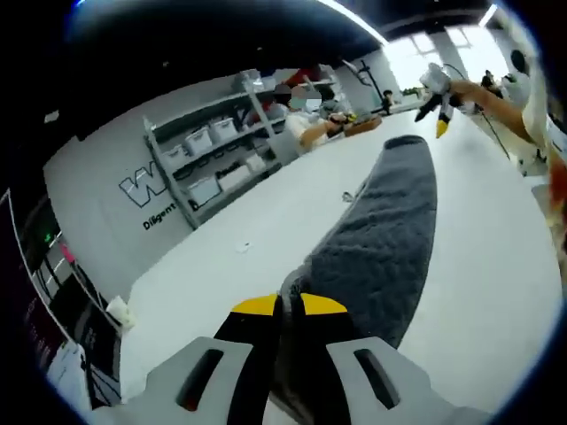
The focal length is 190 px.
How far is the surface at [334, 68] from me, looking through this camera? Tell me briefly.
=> The surface at [334, 68] sits about 4495 millimeters away.
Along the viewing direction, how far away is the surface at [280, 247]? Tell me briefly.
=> Somewhere near 368 millimeters.
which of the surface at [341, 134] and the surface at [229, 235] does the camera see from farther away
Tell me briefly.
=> The surface at [341, 134] is the more distant one.
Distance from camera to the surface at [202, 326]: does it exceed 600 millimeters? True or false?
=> false
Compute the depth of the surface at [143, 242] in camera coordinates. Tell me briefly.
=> I'd say 1900 millimeters.
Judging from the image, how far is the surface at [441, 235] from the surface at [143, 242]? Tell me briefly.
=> Somewhere around 2706 millimeters.
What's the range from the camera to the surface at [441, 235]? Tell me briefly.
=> Looks like 184 millimeters.
